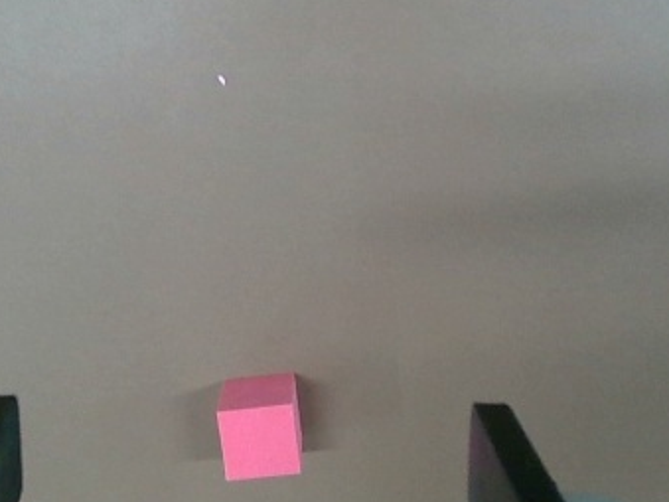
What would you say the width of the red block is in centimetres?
approx. 6.6cm
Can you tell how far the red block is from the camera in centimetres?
approx. 60.6cm
